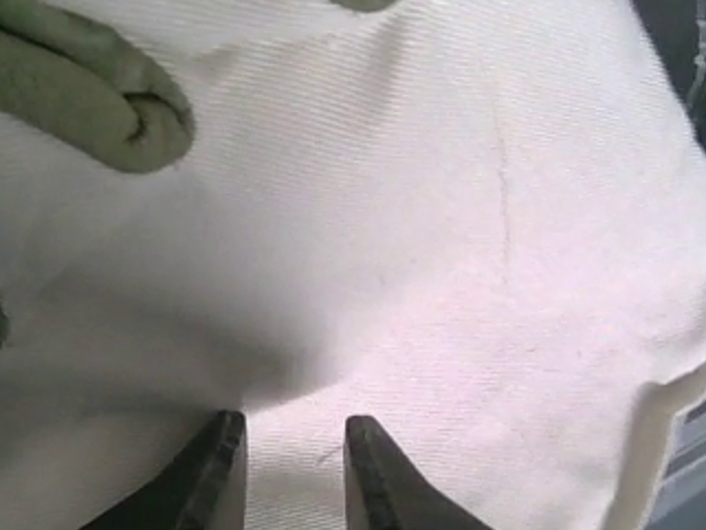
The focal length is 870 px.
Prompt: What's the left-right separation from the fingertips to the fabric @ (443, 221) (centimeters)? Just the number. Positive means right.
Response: 2.5

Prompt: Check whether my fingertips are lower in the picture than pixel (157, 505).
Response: no

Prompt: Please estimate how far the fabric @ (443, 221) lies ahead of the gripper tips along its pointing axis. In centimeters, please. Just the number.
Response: 2.5

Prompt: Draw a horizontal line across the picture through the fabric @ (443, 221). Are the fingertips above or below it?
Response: below

